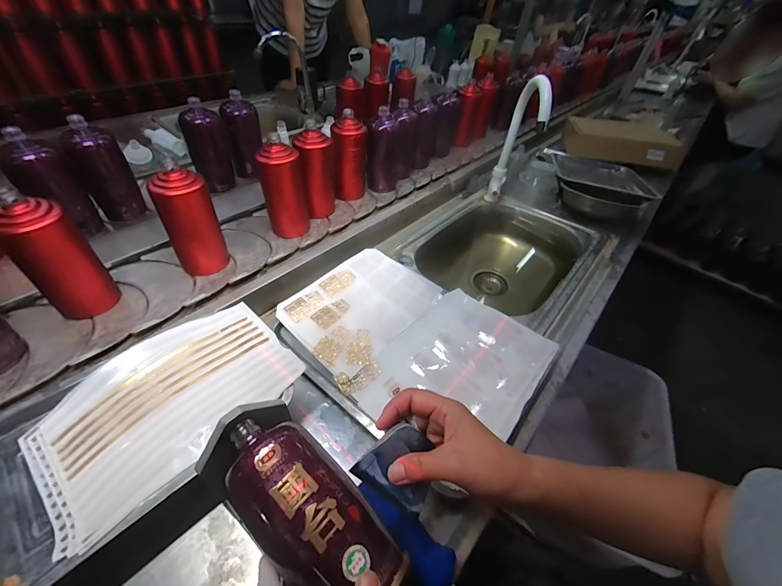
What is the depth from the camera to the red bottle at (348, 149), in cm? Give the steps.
Opposite edges: (348, 108), (348, 201)
True size across the view ≈ 21.7 cm
Size in pixels = 201 - 108 = 93 px
Focal length ≈ 330 px
Distance = focal length · true size / size in pixels = 330 · 21.7 / 93 = 77.0 cm
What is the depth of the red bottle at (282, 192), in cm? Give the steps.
Opposite edges: (272, 132), (293, 238)
True size across the view ≈ 21.2 cm
Size in pixels = √((293 - 272)² + (238 - 132)²) = 108 px
Distance = focal length · true size / size in pixels = 330 · 21.2 / 108 = 64.8 cm
